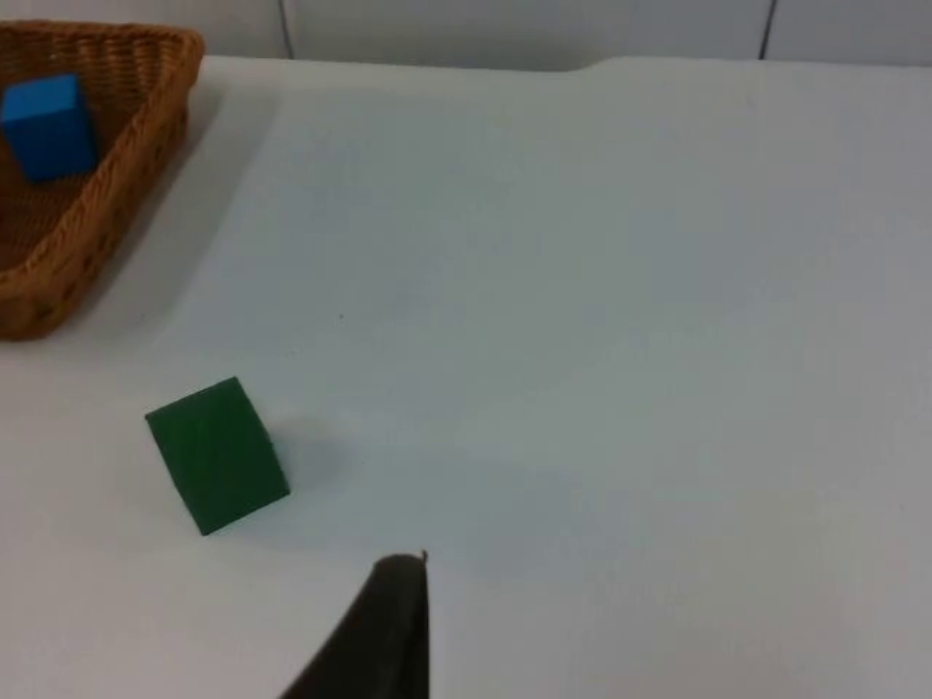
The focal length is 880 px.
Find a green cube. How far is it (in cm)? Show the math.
Location: (216, 453)
Edge pixels: (189, 395), (248, 513)
Size in the image = sqrt((248 - 189)^2 + (513 - 395)^2) = 132 px
Physical size ≈ 6.7 cm
Distance from the camera = focal length * physical size / size in the image = 880 * 6.7 / 132 = 44.7 cm
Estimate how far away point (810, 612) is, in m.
0.411
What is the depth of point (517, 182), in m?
0.632
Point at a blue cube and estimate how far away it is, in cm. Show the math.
Location: (47, 127)
Edge pixels: (36, 78), (58, 178)
Size in the image = sqrt((58 - 36)^2 + (178 - 78)^2) = 102 px
Physical size ≈ 7.1 cm
Distance from the camera = focal length * physical size / size in the image = 880 * 7.1 / 102 = 61.3 cm
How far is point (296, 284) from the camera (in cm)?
57.7
